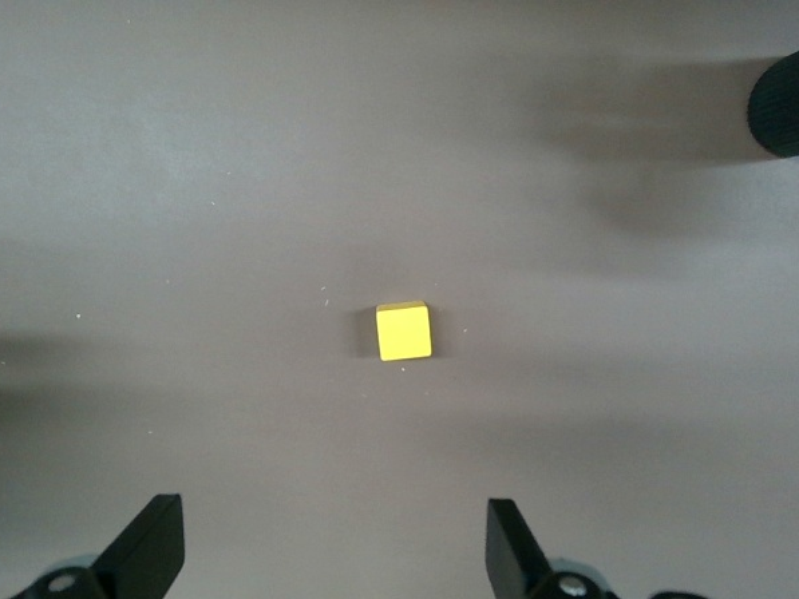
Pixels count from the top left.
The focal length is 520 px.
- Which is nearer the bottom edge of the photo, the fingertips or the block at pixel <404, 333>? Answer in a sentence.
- The fingertips are nearer the bottom of the photo than the block at pixel <404, 333>.
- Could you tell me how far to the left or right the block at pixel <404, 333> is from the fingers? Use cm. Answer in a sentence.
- The TCP must translate sideways to align with the block at pixel <404, 333>, by 4 centimeters to the right.
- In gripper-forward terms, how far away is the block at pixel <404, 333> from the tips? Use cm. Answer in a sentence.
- In the pointing direction, the distance still to close between the jaws and the block at pixel <404, 333> is 34 centimeters.
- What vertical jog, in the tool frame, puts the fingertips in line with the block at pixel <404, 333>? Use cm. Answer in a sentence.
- The gripper-frame vertical offset from the gripper line to the block at pixel <404, 333> comes out to 1 centimeter up.
